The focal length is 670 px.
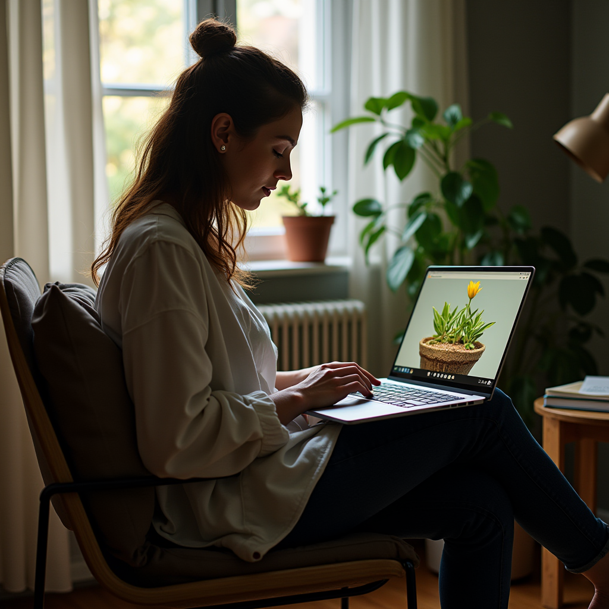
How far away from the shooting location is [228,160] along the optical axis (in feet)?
3.75

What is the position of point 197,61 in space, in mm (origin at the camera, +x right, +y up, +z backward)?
(-190, 431, -1191)

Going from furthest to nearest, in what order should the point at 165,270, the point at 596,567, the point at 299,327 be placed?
the point at 299,327, the point at 596,567, the point at 165,270

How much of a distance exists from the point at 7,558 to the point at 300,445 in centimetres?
118

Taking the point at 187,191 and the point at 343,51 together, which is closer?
the point at 187,191

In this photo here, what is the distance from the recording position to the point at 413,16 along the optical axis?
2285mm

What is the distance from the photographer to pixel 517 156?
8.63ft

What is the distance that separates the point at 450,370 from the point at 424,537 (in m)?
0.30

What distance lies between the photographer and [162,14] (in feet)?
7.27

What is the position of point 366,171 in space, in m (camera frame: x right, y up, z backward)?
(0.22, 0.46, -2.33)

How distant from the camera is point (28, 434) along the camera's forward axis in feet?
6.04

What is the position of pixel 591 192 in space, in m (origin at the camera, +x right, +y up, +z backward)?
(1.09, 0.43, -2.56)

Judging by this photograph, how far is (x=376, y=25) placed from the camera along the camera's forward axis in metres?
2.27

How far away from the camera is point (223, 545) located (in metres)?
1.00

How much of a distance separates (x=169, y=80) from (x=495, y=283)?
0.76 metres

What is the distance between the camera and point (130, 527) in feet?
3.20

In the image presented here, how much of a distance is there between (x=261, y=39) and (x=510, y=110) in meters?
1.00

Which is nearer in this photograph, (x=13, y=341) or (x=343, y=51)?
(x=13, y=341)

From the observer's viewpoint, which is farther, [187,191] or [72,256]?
[72,256]

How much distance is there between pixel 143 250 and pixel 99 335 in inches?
5.5

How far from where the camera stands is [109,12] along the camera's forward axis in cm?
215

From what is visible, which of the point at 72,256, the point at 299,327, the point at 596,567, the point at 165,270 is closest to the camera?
the point at 165,270

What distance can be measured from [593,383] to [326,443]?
100 centimetres
